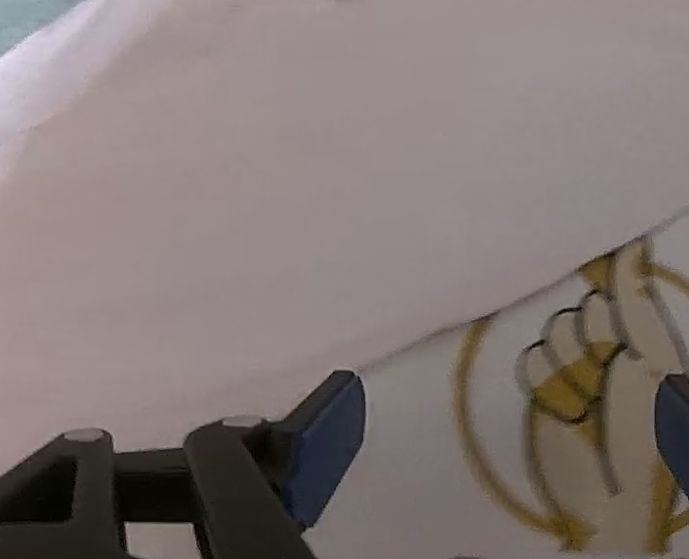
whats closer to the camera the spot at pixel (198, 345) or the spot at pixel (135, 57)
the spot at pixel (198, 345)
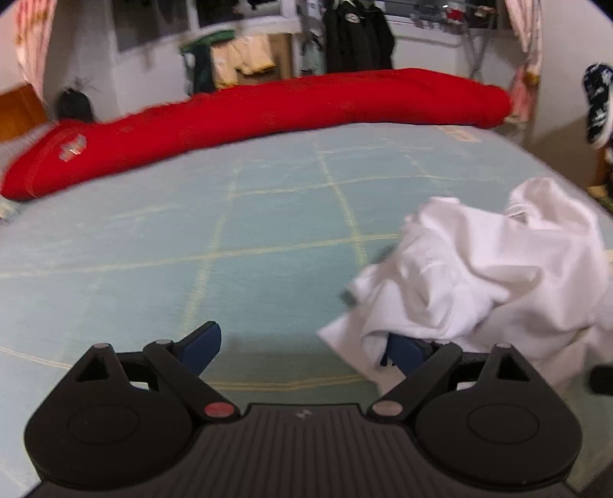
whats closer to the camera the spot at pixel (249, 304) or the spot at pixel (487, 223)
the spot at pixel (487, 223)
